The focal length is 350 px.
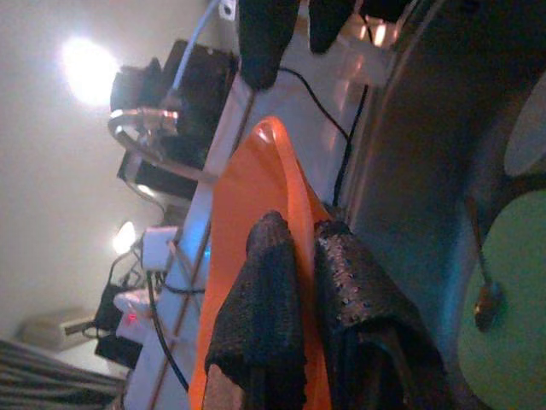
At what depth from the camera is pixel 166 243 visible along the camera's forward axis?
1.649 feet

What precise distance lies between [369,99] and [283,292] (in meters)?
0.554

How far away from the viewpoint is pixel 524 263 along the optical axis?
1.164 feet

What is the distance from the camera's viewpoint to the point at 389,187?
0.492 meters

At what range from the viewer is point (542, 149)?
33.2 cm

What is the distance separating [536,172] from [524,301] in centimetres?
13.0

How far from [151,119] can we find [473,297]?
16.81 inches

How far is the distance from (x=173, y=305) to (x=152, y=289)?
4.2 cm

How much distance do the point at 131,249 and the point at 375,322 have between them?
559 millimetres

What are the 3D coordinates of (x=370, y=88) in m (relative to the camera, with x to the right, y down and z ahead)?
(0.162, -0.198, 0.568)

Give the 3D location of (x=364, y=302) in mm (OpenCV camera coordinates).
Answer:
(16, 17, 61)

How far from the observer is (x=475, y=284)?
41.8cm

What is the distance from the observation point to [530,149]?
355 mm

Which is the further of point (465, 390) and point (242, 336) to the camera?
point (465, 390)

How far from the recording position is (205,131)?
575 millimetres

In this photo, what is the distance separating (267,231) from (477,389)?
407 mm

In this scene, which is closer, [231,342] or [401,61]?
[231,342]

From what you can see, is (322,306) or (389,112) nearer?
(322,306)

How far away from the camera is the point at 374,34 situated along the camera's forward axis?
0.587 meters

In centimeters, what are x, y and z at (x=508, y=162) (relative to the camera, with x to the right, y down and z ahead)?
(26.8, -5.1, 38.5)

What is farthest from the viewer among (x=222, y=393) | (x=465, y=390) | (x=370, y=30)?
(x=370, y=30)

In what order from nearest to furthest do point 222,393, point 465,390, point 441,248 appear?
point 222,393
point 465,390
point 441,248

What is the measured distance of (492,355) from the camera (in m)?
0.360
